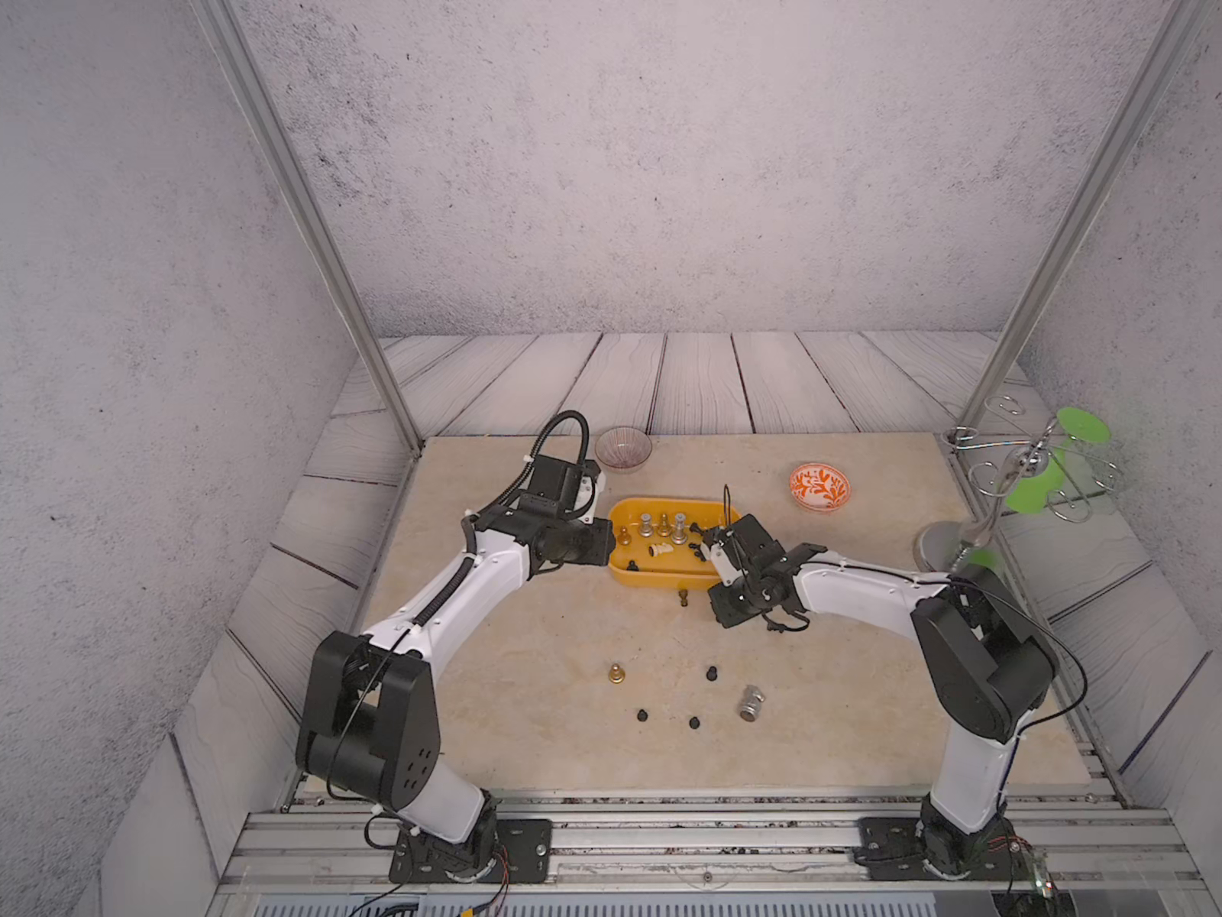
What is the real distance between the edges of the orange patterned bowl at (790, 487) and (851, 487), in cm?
11.3
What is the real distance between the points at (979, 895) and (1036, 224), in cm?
97.2
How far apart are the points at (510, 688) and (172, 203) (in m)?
0.75
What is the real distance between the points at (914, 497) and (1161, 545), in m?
0.40
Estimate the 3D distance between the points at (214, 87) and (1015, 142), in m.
1.08
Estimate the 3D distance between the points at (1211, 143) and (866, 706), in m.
0.85
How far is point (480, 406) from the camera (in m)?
1.21
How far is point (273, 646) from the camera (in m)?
0.81
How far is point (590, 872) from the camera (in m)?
0.74
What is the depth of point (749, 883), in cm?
73.0
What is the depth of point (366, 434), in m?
1.09
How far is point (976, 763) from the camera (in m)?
0.57
